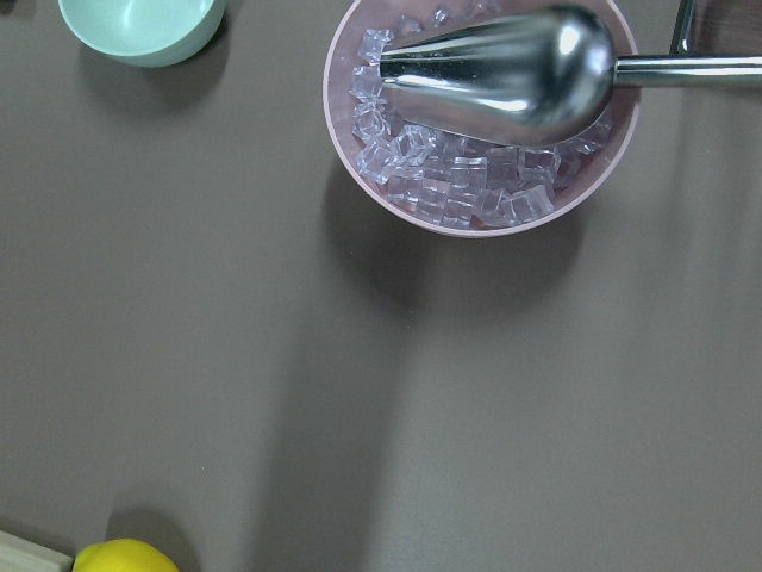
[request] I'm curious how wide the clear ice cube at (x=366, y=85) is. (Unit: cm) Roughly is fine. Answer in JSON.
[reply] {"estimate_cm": 2}
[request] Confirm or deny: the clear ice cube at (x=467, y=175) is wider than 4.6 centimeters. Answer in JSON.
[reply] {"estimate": false}
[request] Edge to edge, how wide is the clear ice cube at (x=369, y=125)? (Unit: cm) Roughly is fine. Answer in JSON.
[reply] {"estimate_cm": 2}
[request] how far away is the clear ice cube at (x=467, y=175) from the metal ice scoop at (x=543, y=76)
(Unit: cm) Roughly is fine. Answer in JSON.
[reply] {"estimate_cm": 8}
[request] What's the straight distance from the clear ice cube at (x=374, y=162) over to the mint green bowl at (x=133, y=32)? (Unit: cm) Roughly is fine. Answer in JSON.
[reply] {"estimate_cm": 26}
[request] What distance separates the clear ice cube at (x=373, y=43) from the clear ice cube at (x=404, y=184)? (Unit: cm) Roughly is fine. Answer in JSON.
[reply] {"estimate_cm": 10}
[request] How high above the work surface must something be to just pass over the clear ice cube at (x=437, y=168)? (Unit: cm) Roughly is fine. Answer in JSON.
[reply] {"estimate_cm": 6}
